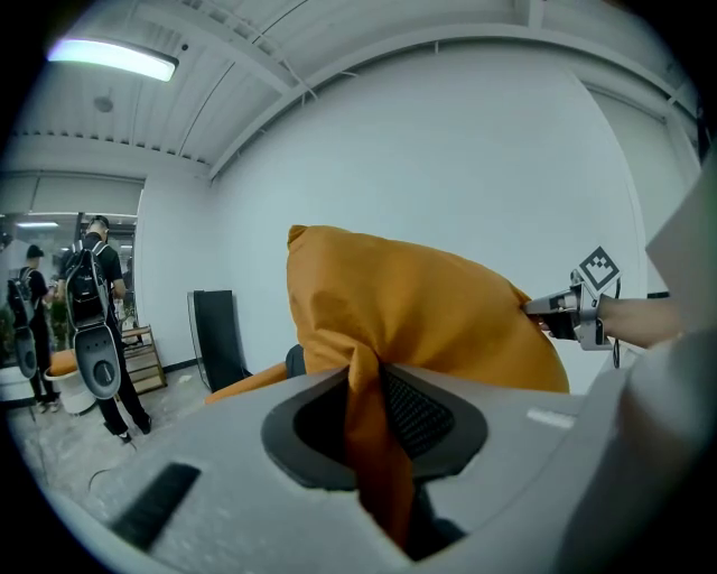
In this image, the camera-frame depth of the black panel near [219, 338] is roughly 1.317 metres.
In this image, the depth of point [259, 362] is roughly 1.437 metres.
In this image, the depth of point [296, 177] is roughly 1.055 metres.
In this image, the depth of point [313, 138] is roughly 0.984 metres.
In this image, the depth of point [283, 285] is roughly 1.168 metres.
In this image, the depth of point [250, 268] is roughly 1.365 metres.
